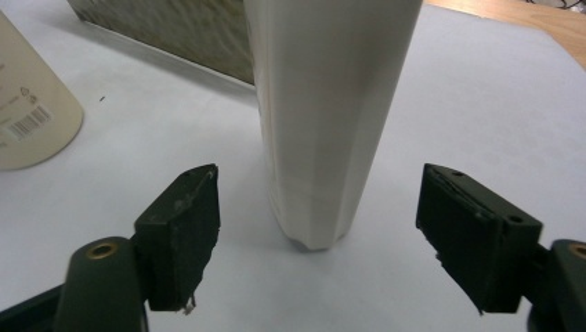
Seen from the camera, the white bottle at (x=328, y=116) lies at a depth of 0.10 m.
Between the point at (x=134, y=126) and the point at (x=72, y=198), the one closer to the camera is the point at (x=72, y=198).
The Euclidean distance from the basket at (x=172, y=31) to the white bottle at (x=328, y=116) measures 0.22 m.
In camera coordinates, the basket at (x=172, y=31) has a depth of 0.26 m.
